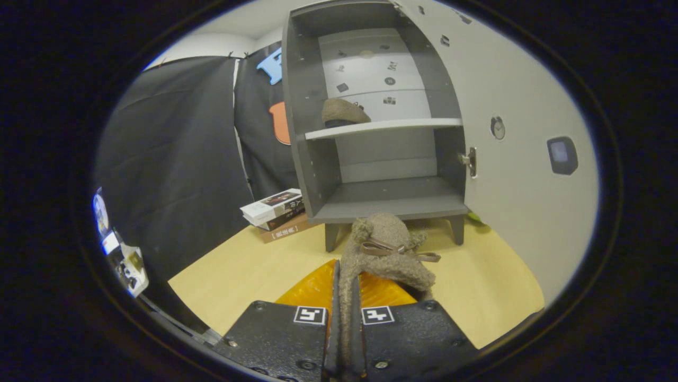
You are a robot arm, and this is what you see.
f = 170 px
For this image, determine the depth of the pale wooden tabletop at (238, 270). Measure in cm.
about 35.0 cm
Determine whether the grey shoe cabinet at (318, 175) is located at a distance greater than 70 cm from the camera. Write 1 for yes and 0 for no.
0
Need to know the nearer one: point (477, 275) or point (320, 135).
point (477, 275)
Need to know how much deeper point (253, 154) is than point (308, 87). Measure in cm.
about 52.2 cm
